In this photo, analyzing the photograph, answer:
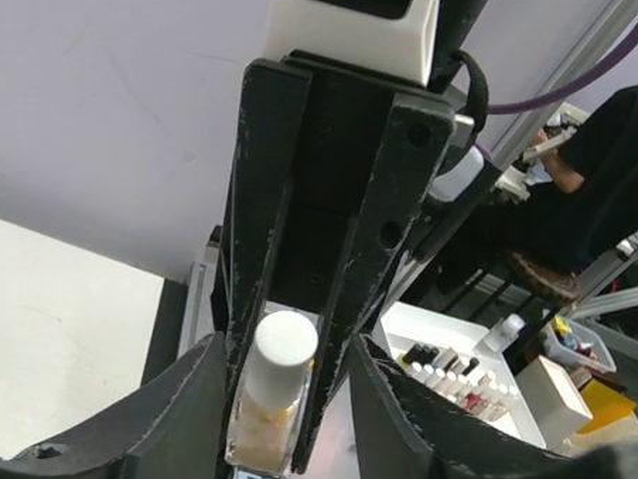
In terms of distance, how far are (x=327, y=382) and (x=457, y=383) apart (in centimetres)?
71.6

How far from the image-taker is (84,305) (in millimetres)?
679

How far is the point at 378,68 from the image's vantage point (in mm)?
200

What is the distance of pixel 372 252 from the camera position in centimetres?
19.0

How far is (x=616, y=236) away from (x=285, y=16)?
6.345 ft

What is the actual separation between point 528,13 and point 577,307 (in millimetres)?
2378

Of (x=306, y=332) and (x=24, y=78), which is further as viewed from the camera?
(x=24, y=78)

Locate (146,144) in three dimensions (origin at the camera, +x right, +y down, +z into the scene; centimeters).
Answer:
(-22.8, -12.4, 73.1)

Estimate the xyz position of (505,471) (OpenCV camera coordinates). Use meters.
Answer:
(0.021, 0.027, 0.063)

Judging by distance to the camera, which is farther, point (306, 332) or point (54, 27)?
point (54, 27)

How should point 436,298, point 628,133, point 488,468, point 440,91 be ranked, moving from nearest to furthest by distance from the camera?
point 488,468
point 440,91
point 628,133
point 436,298

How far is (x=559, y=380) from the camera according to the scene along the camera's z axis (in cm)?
227.6

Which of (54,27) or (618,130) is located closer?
(54,27)

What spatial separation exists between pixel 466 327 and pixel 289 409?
92.8cm

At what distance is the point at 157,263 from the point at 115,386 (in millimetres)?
262

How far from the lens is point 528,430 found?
0.901m

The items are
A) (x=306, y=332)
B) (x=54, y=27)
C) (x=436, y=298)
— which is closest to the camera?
(x=306, y=332)

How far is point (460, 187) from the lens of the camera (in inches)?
21.27

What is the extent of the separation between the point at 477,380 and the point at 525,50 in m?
0.483

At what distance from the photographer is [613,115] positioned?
1.706m

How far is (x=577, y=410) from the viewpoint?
7.156 ft

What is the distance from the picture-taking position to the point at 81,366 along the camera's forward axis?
61.0 centimetres

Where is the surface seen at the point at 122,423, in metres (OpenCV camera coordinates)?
(-0.031, 0.029, 0.084)
